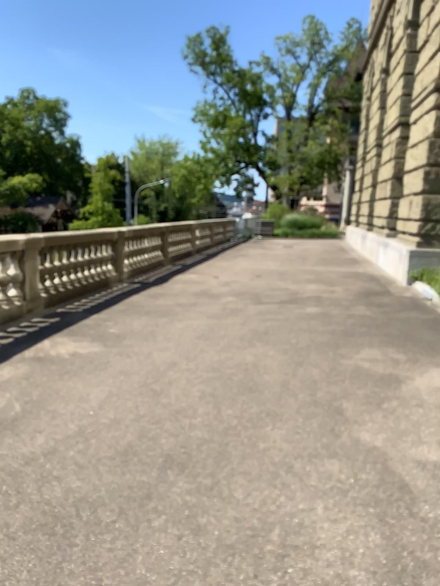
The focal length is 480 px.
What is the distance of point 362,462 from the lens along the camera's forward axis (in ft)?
9.13

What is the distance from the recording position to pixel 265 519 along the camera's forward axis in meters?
2.28

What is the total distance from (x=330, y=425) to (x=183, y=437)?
3.25ft

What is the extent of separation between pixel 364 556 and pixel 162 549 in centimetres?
87

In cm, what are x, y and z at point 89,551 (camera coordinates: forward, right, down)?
(207, -56, 115)

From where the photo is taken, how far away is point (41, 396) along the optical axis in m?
3.69

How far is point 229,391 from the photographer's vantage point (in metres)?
3.81

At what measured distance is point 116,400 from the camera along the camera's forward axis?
362cm

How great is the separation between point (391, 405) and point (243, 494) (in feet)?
5.20

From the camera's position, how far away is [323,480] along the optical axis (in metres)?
2.59

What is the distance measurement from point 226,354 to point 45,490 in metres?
2.54

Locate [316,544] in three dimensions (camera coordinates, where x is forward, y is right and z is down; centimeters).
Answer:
(212, 43, 114)

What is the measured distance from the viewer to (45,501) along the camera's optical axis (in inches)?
94.3

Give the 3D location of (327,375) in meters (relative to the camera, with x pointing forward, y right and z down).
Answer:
(4.13, 0.94, 0.77)

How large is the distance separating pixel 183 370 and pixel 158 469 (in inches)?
65.8

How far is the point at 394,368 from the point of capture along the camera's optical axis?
4242 mm

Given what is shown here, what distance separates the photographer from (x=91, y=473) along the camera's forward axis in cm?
263
